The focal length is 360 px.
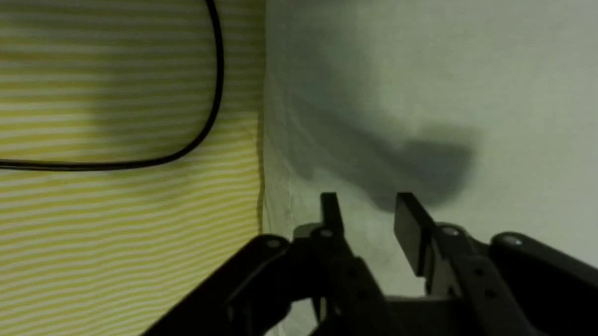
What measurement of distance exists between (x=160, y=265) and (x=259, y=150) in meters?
0.128

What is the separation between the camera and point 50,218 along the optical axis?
0.252m

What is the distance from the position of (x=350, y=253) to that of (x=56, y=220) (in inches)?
9.14

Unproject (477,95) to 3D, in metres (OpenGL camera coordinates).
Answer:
(0.089, 0.036, -0.181)

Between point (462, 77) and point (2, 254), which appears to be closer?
point (462, 77)

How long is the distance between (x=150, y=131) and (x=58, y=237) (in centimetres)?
10.1

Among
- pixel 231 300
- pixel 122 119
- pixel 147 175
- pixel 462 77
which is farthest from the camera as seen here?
pixel 147 175

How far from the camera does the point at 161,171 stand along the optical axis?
0.272 meters

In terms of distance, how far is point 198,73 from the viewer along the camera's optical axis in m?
0.253

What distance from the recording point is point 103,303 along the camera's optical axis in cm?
29.9

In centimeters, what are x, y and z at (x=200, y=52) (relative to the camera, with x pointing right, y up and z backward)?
(-6.6, 7.8, -24.8)

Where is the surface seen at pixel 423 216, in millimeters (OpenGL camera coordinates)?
(48, -19, -141)

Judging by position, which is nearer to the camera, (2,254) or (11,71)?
(11,71)

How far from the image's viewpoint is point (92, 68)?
0.736 feet

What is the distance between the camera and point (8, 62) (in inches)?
8.09

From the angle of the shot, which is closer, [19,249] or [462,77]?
[462,77]

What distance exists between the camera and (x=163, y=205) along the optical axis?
11.20 inches

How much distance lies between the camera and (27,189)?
0.238 m

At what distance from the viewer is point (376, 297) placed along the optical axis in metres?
0.087

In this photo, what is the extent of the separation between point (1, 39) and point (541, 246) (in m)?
0.270

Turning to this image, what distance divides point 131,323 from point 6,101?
20.5 cm

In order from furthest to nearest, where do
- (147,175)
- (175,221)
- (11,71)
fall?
(175,221) → (147,175) → (11,71)

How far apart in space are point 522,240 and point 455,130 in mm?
83
